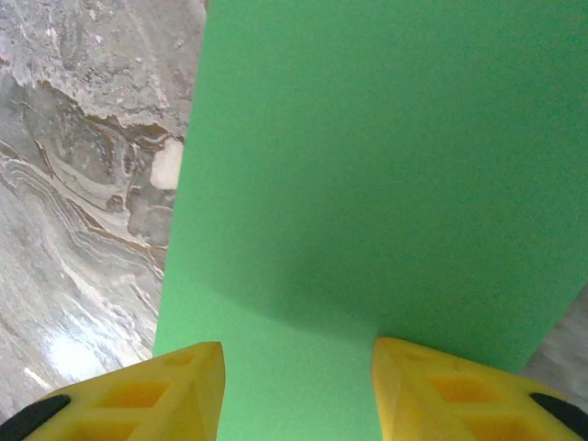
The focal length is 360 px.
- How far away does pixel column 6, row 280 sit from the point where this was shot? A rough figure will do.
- 0.18 meters
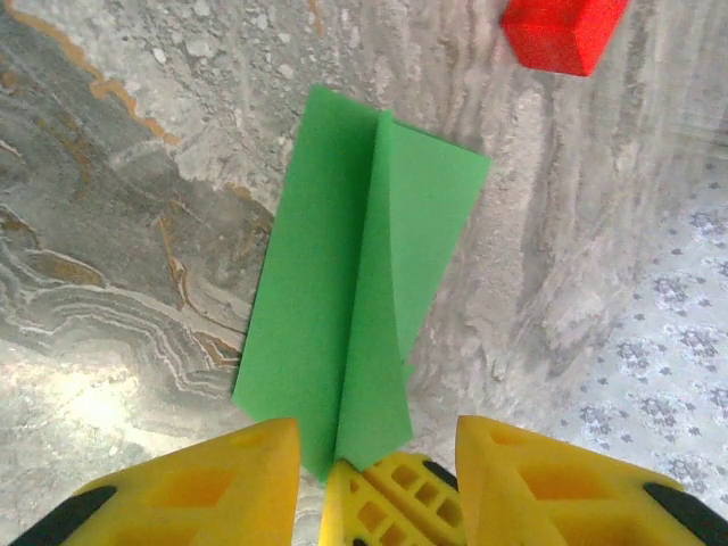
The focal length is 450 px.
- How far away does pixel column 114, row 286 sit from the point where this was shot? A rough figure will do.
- 0.10 meters
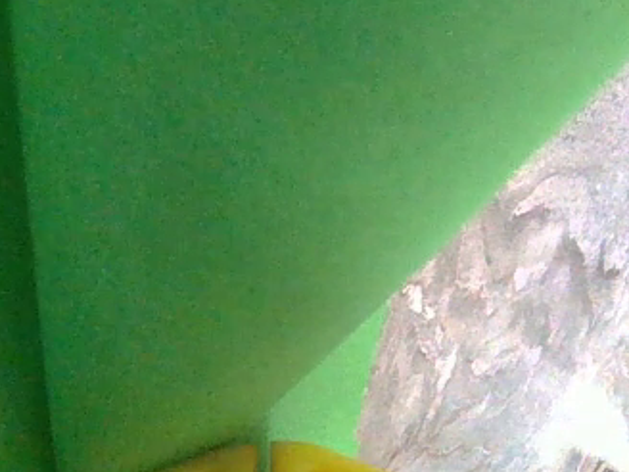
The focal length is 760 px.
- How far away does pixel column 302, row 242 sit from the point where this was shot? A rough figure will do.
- 0.08 meters
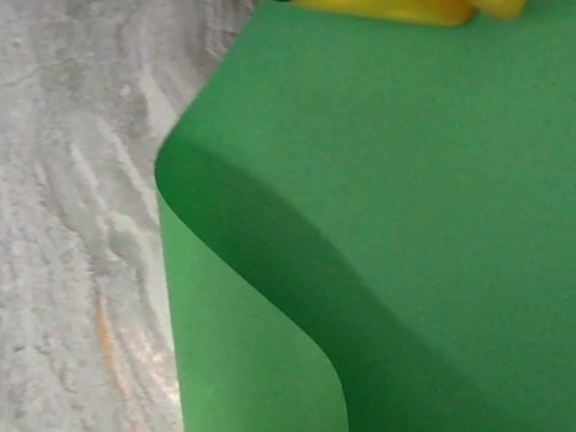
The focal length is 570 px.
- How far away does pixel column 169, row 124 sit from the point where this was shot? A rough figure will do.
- 0.14 meters
